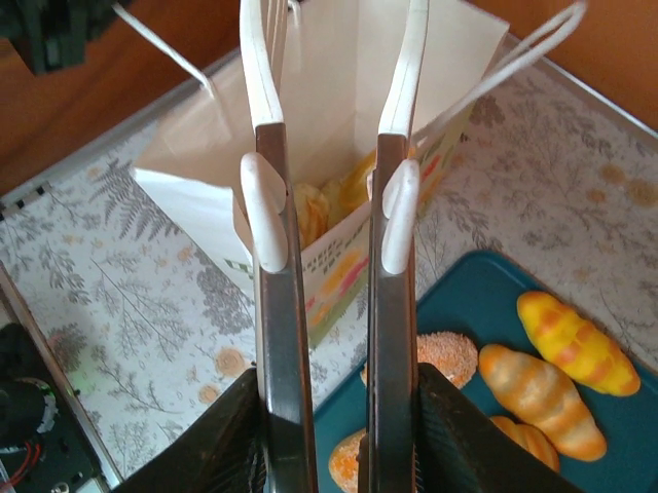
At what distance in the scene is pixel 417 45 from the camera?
0.339 ft

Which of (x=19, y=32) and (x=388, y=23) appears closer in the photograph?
(x=19, y=32)

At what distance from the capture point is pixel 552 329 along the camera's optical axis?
15.22 inches

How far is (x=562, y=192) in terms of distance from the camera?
0.478 m

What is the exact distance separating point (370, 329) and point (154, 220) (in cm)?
47.4

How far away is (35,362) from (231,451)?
1.587ft

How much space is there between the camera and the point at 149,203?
0.505 m

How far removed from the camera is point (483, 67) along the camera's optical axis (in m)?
0.255

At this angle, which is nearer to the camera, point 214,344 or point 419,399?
point 419,399

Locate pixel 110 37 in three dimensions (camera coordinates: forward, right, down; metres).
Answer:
(0.502, -0.279, -0.270)

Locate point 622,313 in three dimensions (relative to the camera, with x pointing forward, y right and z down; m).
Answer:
(0.424, 0.312, 0.068)

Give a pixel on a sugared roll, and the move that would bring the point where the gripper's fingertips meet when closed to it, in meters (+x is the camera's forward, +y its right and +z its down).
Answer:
(451, 354), offset (0.273, 0.110, 0.065)

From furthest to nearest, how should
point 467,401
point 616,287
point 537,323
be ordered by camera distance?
point 616,287 > point 537,323 > point 467,401

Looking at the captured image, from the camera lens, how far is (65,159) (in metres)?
0.585

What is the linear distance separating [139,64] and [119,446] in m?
0.487

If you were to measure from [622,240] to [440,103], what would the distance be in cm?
30.6

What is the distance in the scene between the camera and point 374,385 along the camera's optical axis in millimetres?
80

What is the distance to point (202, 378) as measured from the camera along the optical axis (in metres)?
0.425
